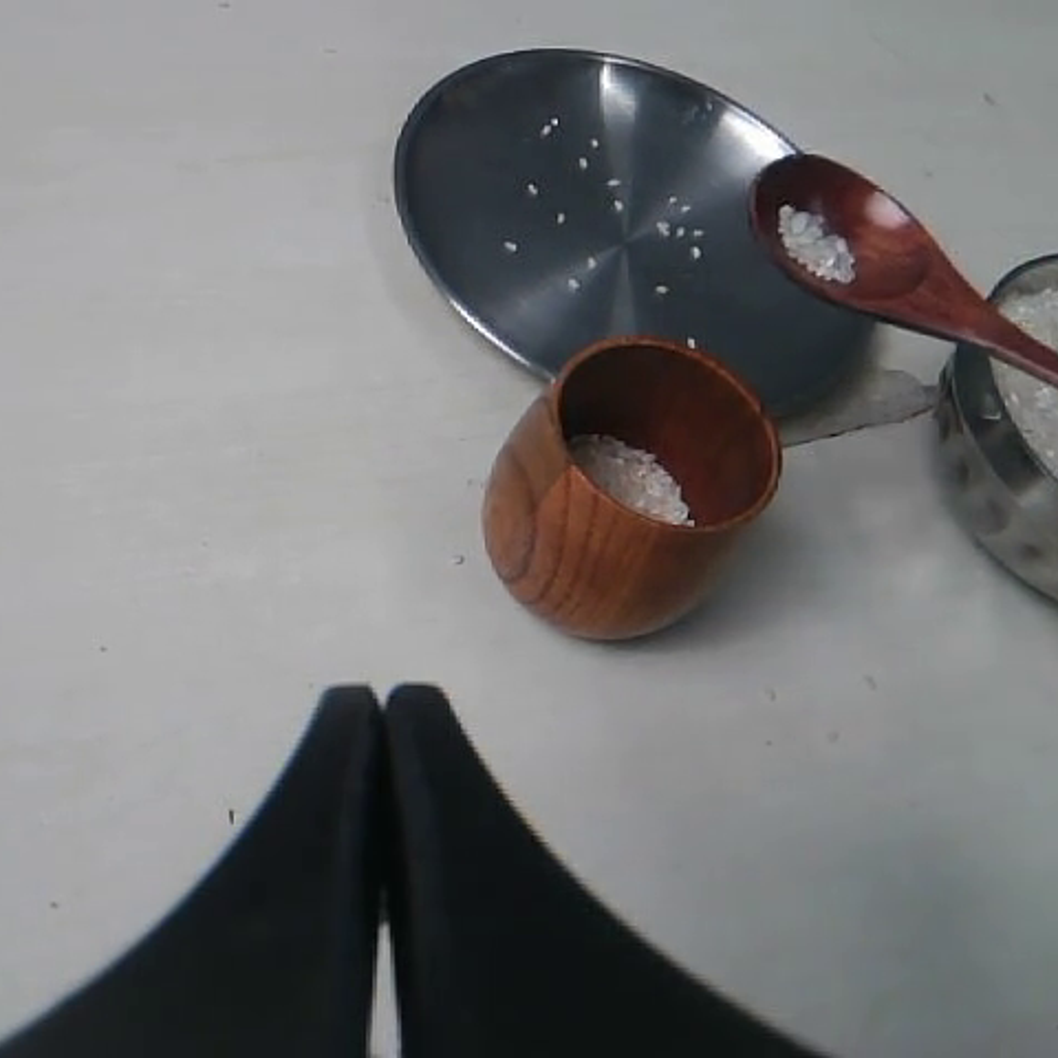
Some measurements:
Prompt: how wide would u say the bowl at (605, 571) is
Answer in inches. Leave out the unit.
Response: 2.8

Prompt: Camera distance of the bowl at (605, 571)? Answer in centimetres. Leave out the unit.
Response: 29.9

